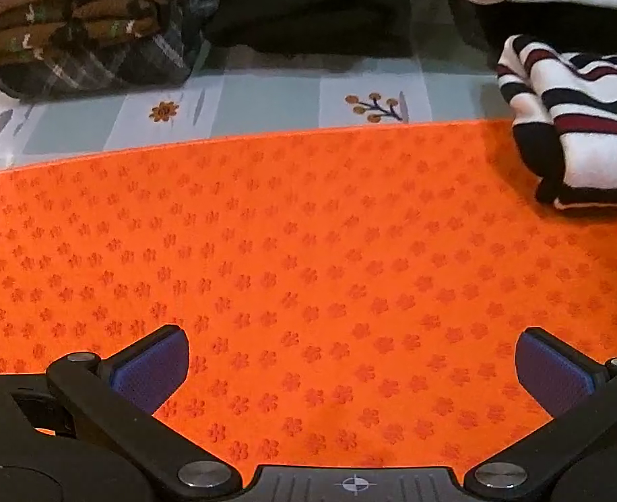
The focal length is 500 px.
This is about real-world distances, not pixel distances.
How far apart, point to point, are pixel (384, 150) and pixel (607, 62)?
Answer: 22.2 centimetres
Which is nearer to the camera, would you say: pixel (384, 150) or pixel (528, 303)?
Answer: pixel (528, 303)
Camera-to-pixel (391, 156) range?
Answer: 40.0 centimetres
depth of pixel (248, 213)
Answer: 37.6 centimetres
